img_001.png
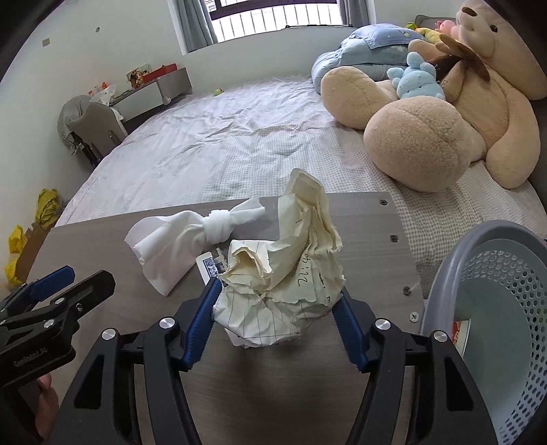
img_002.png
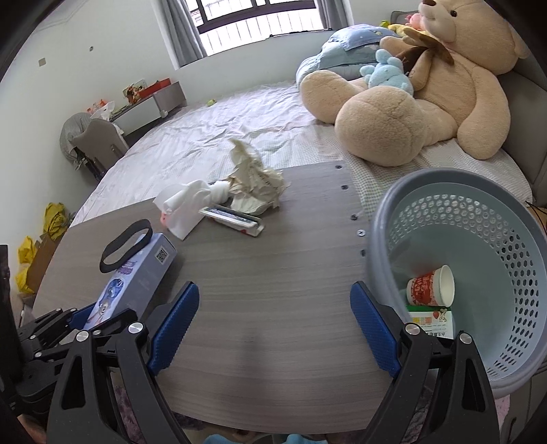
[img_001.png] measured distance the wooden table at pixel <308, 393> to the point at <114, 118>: 1.573 meters
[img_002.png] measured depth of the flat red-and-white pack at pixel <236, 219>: 0.233 meters
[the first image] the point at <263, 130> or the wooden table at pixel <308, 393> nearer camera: the wooden table at pixel <308, 393>
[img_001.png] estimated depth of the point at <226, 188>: 0.420 meters
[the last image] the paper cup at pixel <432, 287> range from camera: 0.268 meters
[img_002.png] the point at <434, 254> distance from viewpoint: 0.279 meters
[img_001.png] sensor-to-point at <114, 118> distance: 0.906 meters
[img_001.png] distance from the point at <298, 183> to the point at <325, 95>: 0.547 meters
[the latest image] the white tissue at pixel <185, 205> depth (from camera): 0.239 meters
